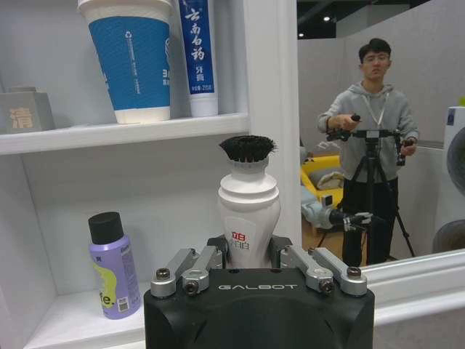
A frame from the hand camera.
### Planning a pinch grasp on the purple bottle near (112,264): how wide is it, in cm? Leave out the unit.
4.2

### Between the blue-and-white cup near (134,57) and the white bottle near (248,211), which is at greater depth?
blue-and-white cup

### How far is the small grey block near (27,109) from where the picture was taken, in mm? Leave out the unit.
289

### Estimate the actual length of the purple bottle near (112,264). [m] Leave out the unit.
0.124

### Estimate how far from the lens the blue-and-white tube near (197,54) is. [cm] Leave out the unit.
29.3

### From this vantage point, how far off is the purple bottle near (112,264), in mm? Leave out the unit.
313

